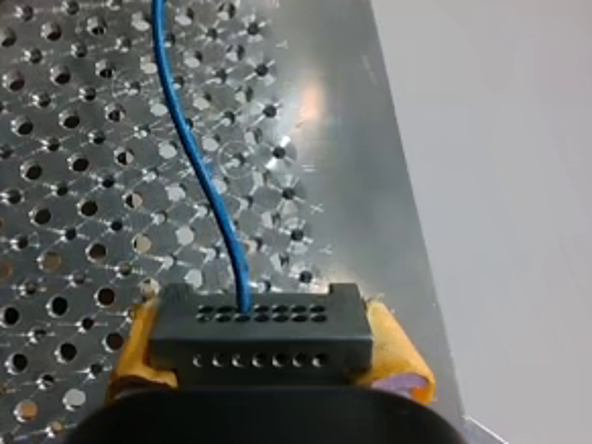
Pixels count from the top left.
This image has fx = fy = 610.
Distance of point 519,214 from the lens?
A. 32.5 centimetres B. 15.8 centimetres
A. 32.5 centimetres

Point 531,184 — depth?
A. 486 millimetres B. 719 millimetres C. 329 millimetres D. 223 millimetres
C. 329 millimetres

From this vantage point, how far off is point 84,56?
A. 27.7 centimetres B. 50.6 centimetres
A. 27.7 centimetres

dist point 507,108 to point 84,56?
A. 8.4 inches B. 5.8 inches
A. 8.4 inches

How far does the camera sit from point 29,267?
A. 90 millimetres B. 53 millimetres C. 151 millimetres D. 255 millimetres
D. 255 millimetres

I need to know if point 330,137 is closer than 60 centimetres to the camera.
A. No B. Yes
B. Yes

